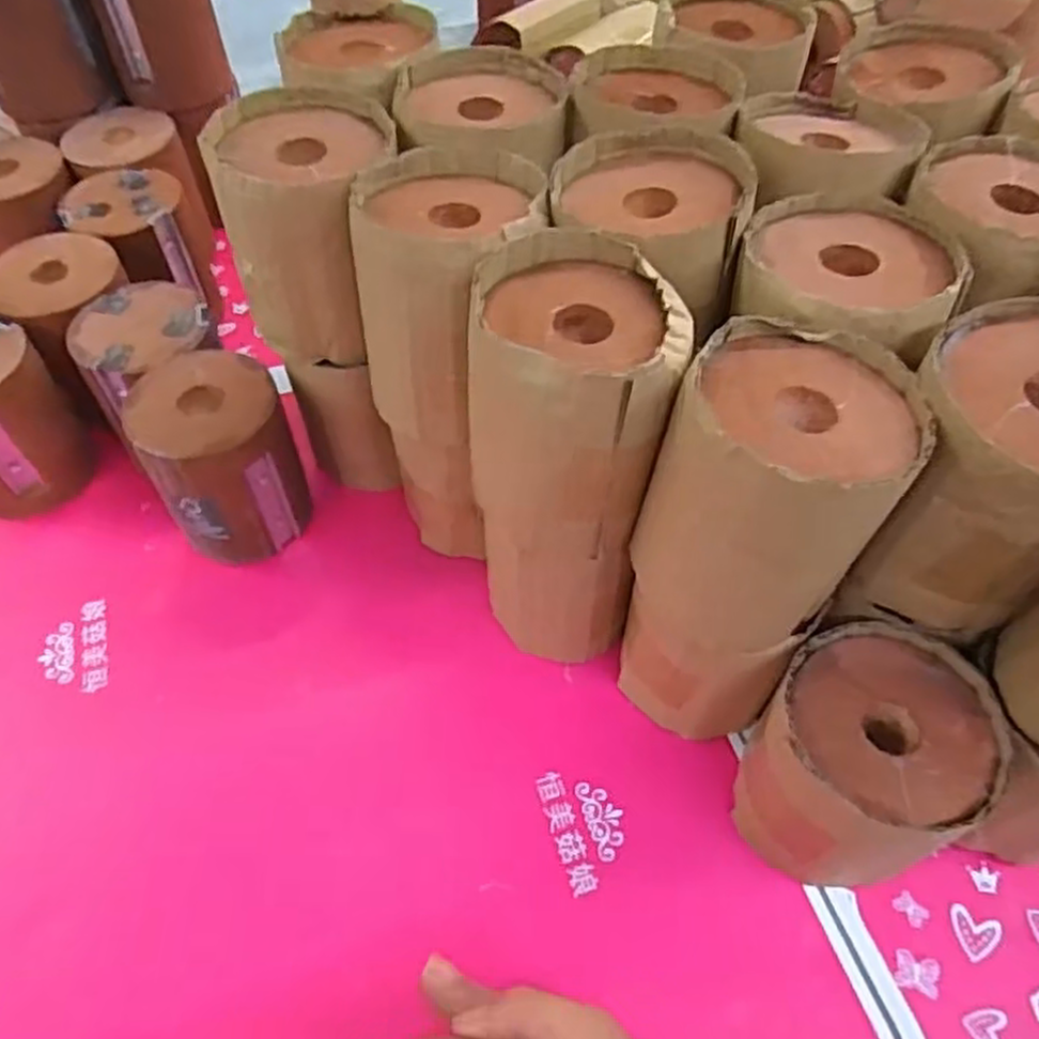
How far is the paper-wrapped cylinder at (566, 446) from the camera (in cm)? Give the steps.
Endpoints: (574, 227), (574, 663)
Physical size: about 20.6 cm
Apparent size = 663 - 227 = 436 px
Focal length: about 810 px
Distance from the camera = focal length * physical size / apparent size = 810 * 20.6 / 436 = 38.3 cm
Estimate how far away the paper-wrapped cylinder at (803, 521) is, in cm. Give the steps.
Endpoints: (873, 341), (631, 702)
Physical size: about 19.2 cm
Apparent size = sqrt((873 - 631)^2 + (702 - 341)^2) = 435 px
Distance from the camera = focal length * physical size / apparent size = 810 * 19.2 / 435 = 35.8 cm
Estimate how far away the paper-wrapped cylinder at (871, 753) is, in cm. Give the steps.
Endpoints: (740, 757), (1012, 757)
Physical size: about 12.1 cm
Apparent size = 1012 - 740 = 272 px
Distance from the camera = focal length * physical size / apparent size = 810 * 12.1 / 272 = 36.0 cm
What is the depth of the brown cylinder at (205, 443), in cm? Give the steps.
Endpoints: (175, 356), (276, 554)
Physical size: about 12.9 cm
Apparent size = sqrt((276 - 175)^2 + (554 - 356)^2) = 222 px
Distance from the camera = focal length * physical size / apparent size = 810 * 12.9 / 222 = 47.1 cm
